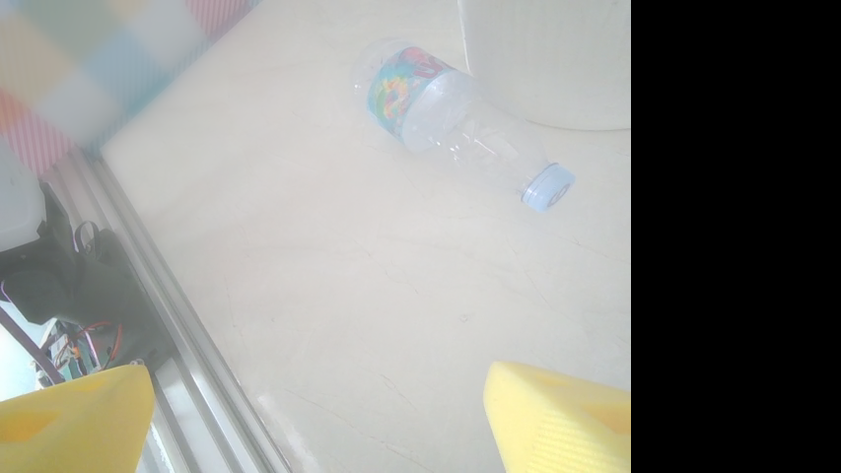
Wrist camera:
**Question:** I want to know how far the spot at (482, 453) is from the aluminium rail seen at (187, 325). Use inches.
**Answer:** I'd say 10.2 inches.

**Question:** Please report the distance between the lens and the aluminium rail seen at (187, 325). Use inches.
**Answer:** Approximately 14.2 inches.

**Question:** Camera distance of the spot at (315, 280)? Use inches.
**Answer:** 13.0 inches from the camera.

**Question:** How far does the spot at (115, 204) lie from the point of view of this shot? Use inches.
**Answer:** Around 19.2 inches.

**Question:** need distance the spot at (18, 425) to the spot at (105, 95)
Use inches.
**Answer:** Roughly 24.2 inches in a straight line.

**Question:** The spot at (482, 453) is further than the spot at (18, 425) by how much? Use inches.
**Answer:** Looks like 6.4 inches.

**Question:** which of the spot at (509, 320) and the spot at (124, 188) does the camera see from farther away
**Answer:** The farther one is the spot at (124, 188).

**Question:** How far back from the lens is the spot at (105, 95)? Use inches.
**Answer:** Somewhere near 22.5 inches.

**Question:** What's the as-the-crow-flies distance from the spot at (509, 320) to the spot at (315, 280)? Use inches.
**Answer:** roughly 5.9 inches

